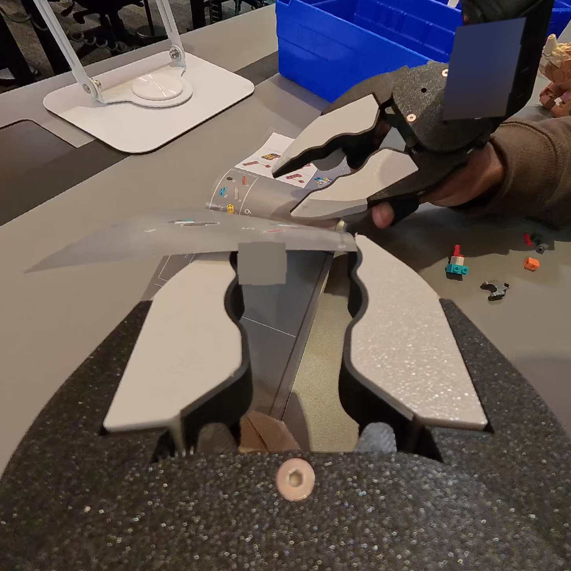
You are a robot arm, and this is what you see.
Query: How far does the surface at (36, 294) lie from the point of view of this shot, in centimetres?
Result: I'd say 24.8 cm.
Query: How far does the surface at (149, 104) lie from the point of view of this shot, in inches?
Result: Somewhere near 15.0 in.
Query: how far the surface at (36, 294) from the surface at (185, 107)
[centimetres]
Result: I get 28.2 cm.
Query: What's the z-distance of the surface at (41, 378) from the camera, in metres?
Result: Roughly 0.218 m from the viewpoint.
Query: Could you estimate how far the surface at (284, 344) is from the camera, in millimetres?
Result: Close to 235 mm.
